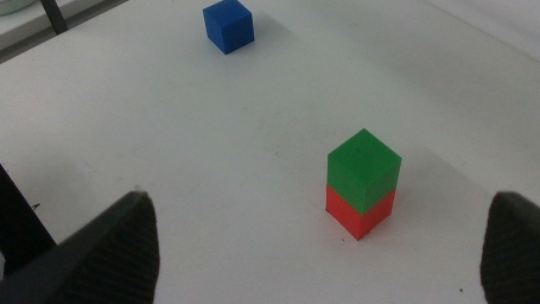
Sweeping your eyes across the image from right to left, which do you reach first, the blue cube seen at (227, 14) or the green cube seen at (364, 163)?
A) the green cube
B) the blue cube
A
If someone wrongly assumed the green cube seen at (364, 163) and the blue cube seen at (227, 14) were equally far from the camera, would they underestimate or overestimate how big the blue cube seen at (227, 14) is compared with the green cube seen at (364, 163)?
A) underestimate
B) overestimate
A
In the picture, if the green cube seen at (364, 163) slid a little to the left, would the sideways gap between the green cube seen at (364, 163) and the blue cube seen at (227, 14) widen?
A) no
B) yes
A
Which of the green cube seen at (364, 163) or the blue cube seen at (227, 14) could the wrist camera touch with a longer straight move?
A) the green cube
B) the blue cube
B
